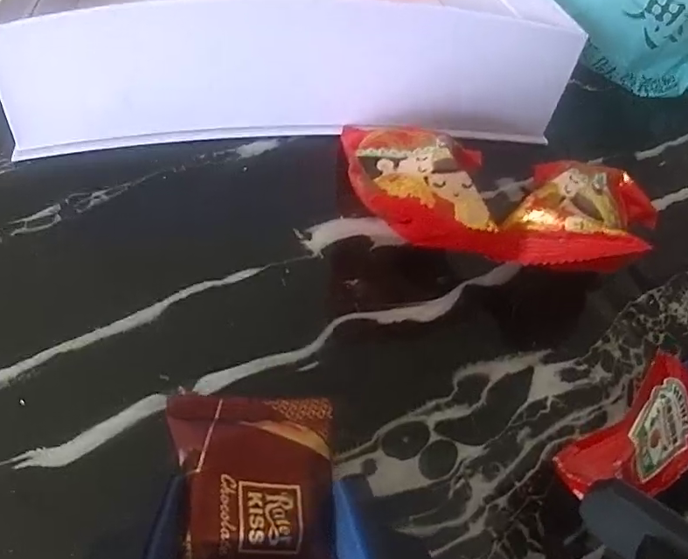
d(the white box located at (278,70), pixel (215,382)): 0.109 m
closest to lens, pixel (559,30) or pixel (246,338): pixel (246,338)
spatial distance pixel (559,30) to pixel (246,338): 0.163 m
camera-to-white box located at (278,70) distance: 0.178 m
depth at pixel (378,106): 0.200 m
